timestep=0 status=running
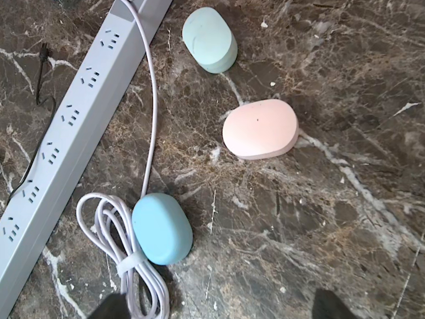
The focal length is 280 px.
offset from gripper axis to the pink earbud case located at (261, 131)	0.030 m right / 0.003 m up
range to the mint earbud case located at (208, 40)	0.250 m
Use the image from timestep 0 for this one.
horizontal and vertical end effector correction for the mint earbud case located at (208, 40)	0.011 m left / 0.057 m up
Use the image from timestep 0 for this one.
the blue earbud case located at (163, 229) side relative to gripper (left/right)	left
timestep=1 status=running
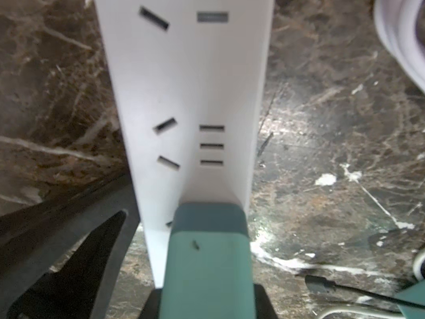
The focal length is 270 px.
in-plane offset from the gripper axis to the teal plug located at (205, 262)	0.001 m left / 0.025 m up
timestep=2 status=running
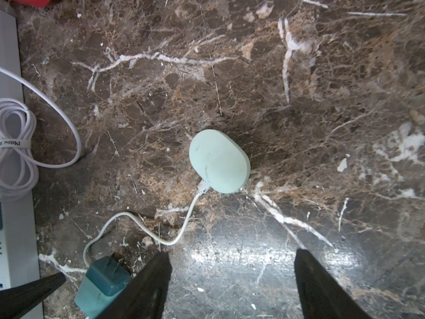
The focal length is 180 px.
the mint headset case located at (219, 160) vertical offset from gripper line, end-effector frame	0.013 m up
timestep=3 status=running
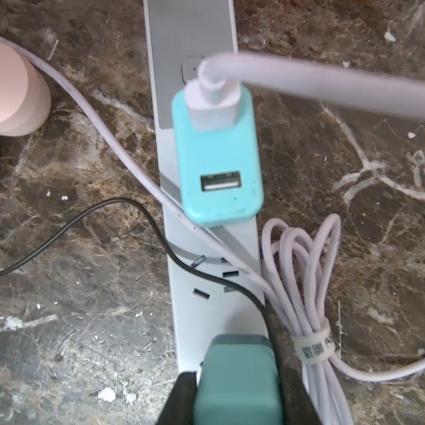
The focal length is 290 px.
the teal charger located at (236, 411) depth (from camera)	0.078 m
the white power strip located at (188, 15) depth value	0.138 m
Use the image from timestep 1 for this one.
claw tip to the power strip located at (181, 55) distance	0.078 m
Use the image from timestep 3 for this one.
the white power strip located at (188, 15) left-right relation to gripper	left
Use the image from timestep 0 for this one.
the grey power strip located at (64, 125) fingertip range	0.266 m
